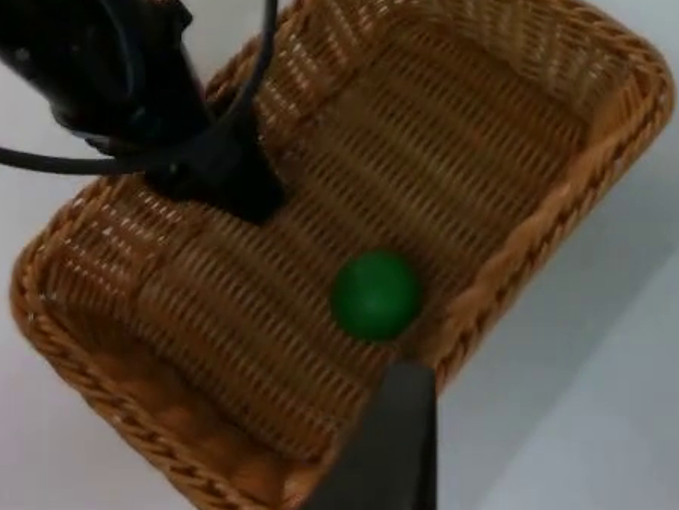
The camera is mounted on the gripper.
Query: which way must the basket at (454, 108) travel sideways to end up centred in the photo?
a: right
b: left
Result: b: left
Query: Is the measured width of the green ball below 2 cm?
a: No
b: Yes
Result: a: No
Query: Considering only the image's vertical axis, to reach the green ball, which way does the basket at (454, 108) need to move?
a: down
b: up
Result: a: down
